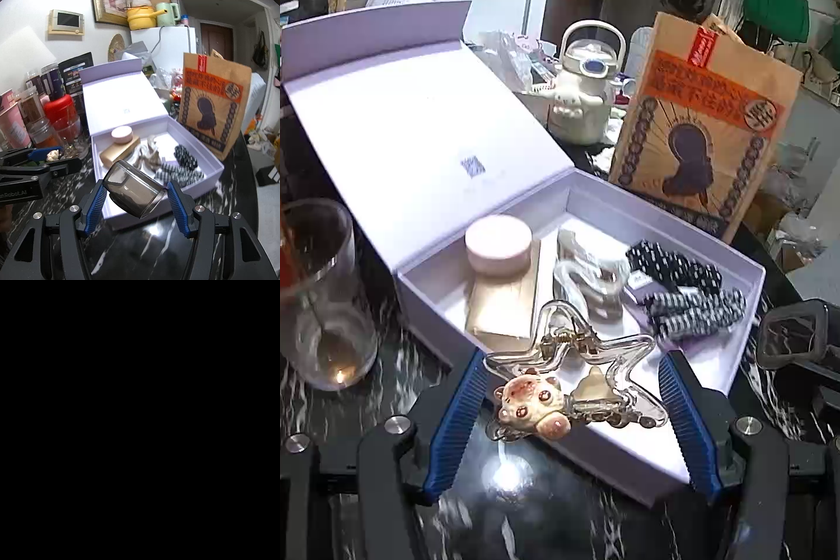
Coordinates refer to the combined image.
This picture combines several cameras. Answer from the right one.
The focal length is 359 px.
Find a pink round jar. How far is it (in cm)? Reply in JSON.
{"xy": [498, 246], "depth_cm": 25.2}
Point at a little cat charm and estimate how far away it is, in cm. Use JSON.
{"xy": [527, 404], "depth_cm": 9.1}
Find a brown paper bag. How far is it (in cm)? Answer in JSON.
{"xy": [705, 135], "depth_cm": 31.7}
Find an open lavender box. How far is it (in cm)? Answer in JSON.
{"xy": [712, 252], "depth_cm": 32.4}
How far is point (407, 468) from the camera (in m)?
0.06
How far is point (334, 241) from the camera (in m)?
0.20
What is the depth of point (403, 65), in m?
0.29
